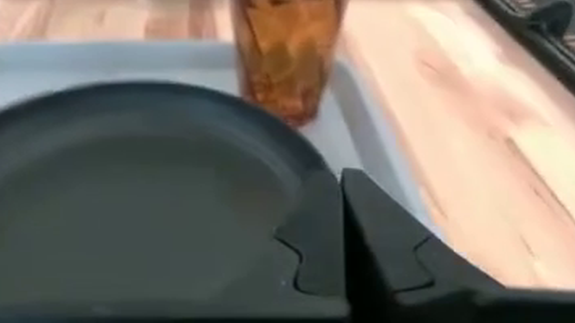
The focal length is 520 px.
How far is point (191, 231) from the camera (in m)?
0.293
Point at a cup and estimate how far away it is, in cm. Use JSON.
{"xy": [293, 36], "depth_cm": 36.9}
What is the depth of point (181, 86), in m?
0.378
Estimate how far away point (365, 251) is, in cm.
7.2
